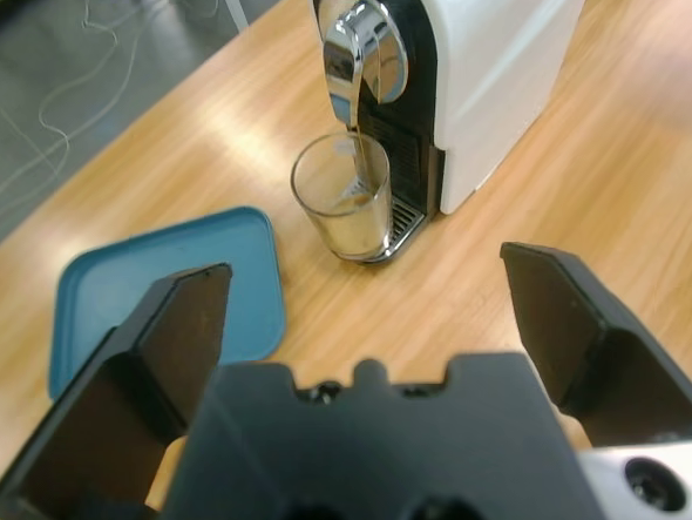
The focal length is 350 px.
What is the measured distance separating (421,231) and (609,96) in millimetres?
257

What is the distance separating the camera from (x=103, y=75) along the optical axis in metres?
1.908

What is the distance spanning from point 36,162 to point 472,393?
225.9 centimetres

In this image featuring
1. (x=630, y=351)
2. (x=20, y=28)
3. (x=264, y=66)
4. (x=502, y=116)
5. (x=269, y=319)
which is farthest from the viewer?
(x=20, y=28)

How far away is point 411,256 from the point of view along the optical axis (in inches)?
13.16

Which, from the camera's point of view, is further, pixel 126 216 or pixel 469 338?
pixel 126 216

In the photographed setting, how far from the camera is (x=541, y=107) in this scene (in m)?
0.361

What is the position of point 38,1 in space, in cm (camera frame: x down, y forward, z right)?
(-175.1, 246.1, -208.9)

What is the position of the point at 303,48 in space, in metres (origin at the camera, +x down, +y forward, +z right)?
(-0.282, 0.495, -0.057)

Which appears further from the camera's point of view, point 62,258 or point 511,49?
point 62,258

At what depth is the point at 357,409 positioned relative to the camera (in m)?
0.049

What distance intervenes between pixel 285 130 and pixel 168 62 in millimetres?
1824

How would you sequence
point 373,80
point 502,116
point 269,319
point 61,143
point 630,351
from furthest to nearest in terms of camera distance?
point 61,143, point 269,319, point 502,116, point 373,80, point 630,351

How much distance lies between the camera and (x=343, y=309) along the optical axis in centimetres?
32.4

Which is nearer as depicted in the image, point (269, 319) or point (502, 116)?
point (502, 116)

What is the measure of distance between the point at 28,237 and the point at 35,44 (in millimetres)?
2641

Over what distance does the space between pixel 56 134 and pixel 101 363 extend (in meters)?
2.260

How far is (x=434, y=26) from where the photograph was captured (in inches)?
6.98

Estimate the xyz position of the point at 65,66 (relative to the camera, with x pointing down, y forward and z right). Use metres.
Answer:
(-1.058, 2.022, -1.538)

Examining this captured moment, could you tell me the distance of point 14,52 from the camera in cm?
221.9

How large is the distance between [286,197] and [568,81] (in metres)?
0.339

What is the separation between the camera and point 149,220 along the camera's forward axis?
41.3 cm

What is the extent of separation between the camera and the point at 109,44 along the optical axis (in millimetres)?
2028
